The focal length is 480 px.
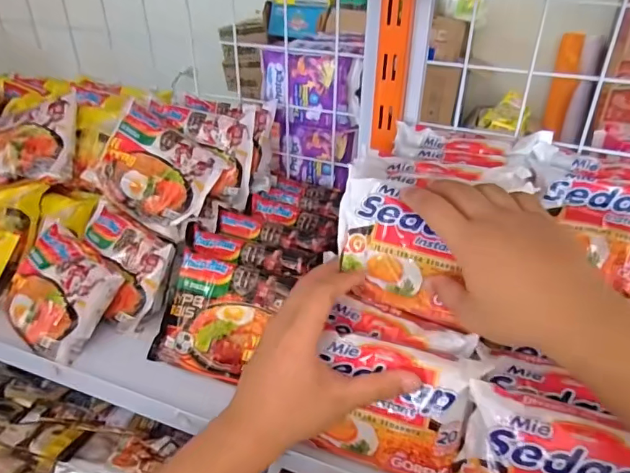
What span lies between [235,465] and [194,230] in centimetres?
24.6

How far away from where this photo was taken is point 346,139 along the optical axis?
573 mm

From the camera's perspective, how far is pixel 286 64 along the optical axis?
54.3 centimetres

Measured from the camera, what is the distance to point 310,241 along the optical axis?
472 mm

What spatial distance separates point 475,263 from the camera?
299mm

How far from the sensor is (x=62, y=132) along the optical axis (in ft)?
1.817

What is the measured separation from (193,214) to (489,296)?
34.2 centimetres

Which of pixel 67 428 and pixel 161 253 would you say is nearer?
pixel 161 253

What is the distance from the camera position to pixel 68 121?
0.559m

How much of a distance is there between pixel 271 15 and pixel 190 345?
384 mm

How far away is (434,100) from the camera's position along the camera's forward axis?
1.980 m

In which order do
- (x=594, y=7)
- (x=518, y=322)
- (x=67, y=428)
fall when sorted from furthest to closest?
(x=594, y=7) → (x=67, y=428) → (x=518, y=322)

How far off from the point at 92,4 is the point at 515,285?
0.616 metres

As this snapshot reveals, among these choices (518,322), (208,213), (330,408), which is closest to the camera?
(518,322)

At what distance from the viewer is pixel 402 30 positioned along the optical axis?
0.456 meters

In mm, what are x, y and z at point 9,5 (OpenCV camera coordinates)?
(-424, -321, 688)

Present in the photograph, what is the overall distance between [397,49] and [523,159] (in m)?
0.162

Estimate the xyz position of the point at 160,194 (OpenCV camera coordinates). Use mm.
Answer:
(-165, -45, 519)

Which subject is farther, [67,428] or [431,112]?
[431,112]

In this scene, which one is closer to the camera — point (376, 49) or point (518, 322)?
point (518, 322)

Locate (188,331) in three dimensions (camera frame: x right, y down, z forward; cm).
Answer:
(-11.6, 8.8, 44.1)

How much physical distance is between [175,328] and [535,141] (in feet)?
1.263

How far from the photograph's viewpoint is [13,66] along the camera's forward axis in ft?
2.436
